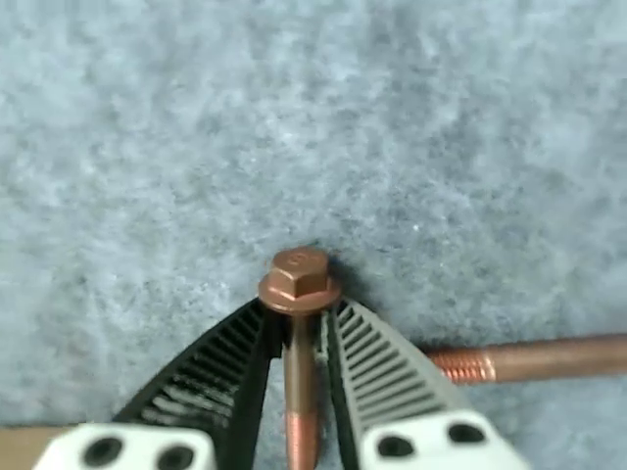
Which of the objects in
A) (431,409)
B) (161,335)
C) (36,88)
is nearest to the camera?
(431,409)

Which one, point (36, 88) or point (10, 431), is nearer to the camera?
point (36, 88)

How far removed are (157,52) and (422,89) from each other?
0.06 meters

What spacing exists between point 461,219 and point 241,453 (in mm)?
71

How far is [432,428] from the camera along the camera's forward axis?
7.5cm

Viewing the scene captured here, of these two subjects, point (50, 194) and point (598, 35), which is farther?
point (50, 194)

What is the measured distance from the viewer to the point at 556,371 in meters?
0.11

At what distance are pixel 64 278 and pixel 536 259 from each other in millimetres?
128

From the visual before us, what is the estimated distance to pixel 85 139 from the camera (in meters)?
0.11

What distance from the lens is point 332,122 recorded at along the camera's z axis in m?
0.10

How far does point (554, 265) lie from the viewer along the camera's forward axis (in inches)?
4.31

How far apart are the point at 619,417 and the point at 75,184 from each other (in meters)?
0.16

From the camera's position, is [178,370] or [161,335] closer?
[178,370]

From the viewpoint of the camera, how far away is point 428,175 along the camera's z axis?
10.4 centimetres

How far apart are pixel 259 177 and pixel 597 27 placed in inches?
3.10

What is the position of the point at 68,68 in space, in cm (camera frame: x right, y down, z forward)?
(-5.8, -3.9, 10.4)

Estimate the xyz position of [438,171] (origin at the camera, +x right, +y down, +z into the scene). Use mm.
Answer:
(29, -15, 104)

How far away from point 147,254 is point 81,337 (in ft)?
0.13

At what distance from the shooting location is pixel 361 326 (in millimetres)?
104

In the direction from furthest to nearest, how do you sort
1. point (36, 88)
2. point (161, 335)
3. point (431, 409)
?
point (161, 335) → point (36, 88) → point (431, 409)

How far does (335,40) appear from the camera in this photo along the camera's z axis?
0.10 meters

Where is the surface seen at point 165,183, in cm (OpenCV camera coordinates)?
(-3.8, -1.3, 11.3)

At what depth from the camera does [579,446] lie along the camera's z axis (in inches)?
5.05
